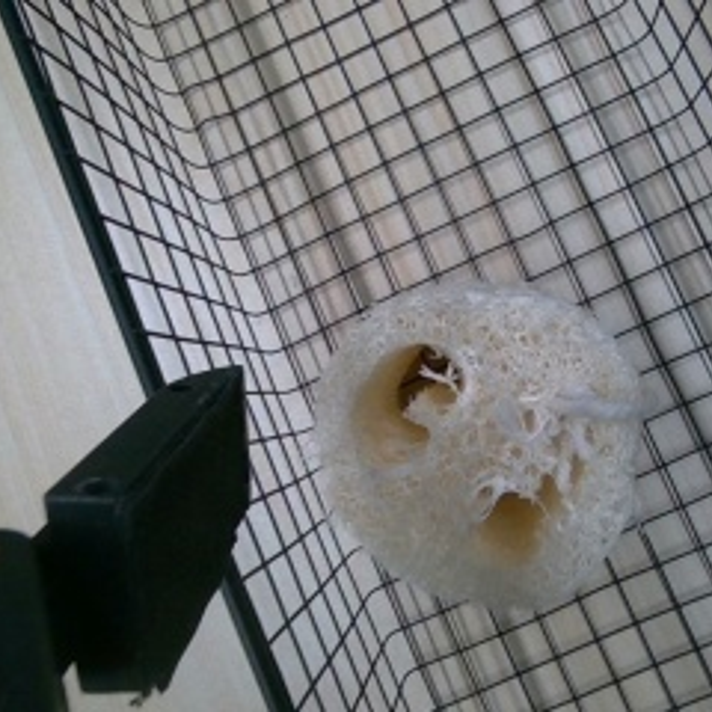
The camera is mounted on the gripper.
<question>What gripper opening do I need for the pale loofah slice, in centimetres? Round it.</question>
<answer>My estimate is 6 centimeters.</answer>
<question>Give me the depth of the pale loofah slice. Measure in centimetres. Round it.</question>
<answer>That's 12 centimeters.</answer>
